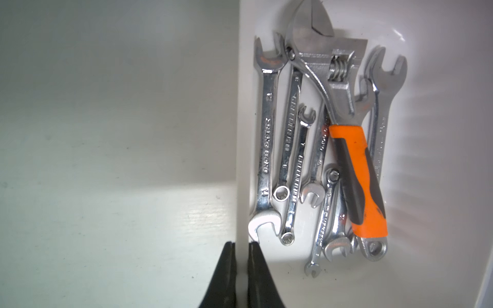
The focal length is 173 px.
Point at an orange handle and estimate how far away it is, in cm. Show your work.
Pixel: (356, 176)
Edge pixels: (347, 125), (372, 238)
Apparent size = √((372 - 347)² + (238 - 125)²) = 116 px
Actual size ≈ 9.2 cm
Distance = focal length × actual size / apparent size = 173 × 9.2 / 116 = 13.7 cm
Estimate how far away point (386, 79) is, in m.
0.141
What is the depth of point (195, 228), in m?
0.148
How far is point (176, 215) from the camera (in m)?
0.144
